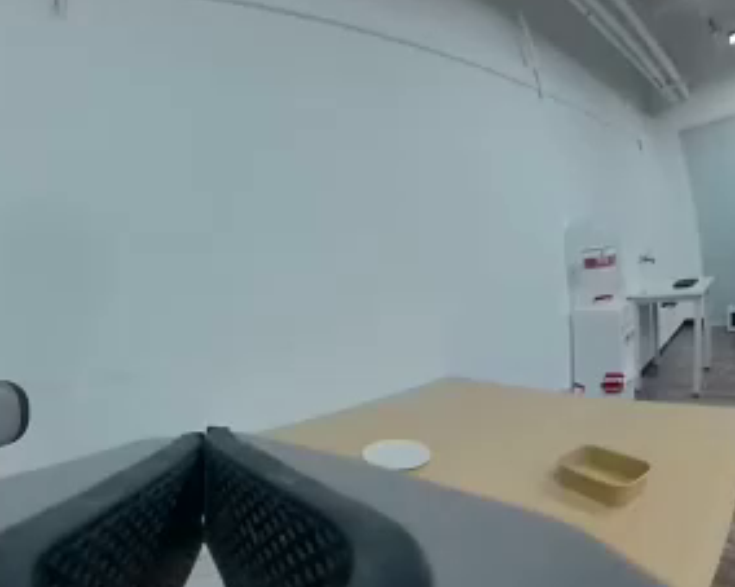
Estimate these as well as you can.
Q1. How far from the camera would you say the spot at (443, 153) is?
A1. About 157.0 cm

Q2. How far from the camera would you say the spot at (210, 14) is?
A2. About 95.3 cm

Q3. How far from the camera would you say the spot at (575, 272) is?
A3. About 215.1 cm

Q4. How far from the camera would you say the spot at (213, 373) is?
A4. About 97.0 cm

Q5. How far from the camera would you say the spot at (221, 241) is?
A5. About 98.3 cm

